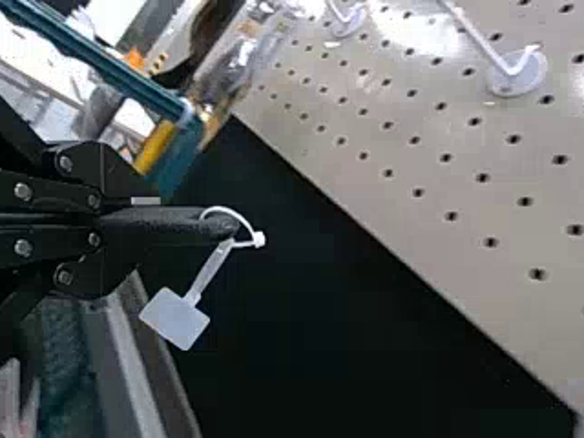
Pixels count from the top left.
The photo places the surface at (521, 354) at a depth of 19.1 centimetres.
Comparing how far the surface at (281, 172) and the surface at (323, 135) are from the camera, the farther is the surface at (281, 172).
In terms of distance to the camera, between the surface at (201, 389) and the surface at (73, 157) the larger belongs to the surface at (201, 389).
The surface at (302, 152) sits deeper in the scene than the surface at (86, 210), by 22.3 centimetres.
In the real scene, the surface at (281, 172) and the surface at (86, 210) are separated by 32.6 centimetres, point to point.
